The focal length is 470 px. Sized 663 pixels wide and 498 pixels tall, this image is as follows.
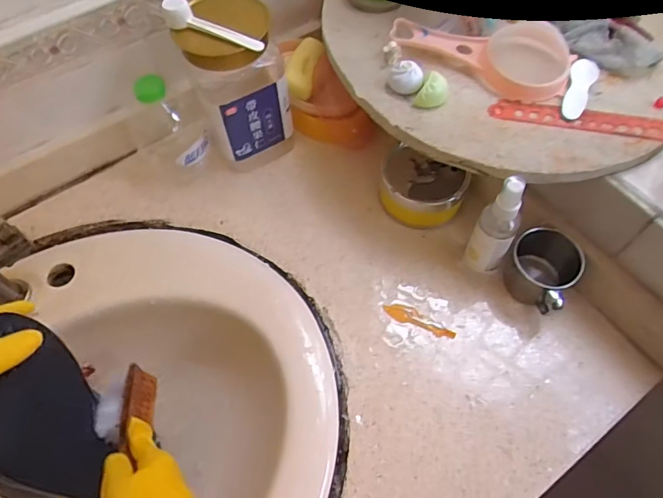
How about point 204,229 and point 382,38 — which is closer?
point 382,38

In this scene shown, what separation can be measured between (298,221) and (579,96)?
32.0cm

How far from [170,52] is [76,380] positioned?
14.88 inches

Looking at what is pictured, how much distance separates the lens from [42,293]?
52.3 cm

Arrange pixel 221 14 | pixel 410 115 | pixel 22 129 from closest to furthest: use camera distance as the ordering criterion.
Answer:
pixel 410 115 → pixel 221 14 → pixel 22 129

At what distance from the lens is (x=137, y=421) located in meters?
0.451

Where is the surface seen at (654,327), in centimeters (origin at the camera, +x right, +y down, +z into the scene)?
(31.7, 7.7, 46.0)

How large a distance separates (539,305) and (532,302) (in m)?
0.010

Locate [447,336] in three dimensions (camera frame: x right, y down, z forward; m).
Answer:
(0.121, 0.091, 0.490)

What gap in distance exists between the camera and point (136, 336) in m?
0.578

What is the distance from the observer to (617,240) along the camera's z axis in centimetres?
45.0

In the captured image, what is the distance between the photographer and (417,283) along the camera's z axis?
52.5 centimetres

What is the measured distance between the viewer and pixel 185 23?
475 millimetres

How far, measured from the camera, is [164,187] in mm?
594

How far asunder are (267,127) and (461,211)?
25.0 cm

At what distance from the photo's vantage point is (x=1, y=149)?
1.805ft

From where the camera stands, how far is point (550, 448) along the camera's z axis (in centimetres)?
43.4

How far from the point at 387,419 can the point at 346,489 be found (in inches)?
2.82

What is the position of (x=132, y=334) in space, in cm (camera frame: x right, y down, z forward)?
(-23.9, 10.3, 57.8)

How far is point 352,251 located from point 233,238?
5.52 inches

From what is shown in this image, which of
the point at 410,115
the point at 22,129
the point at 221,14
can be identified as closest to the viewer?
the point at 410,115

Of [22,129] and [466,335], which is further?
[22,129]

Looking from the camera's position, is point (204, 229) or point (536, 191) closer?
point (536, 191)
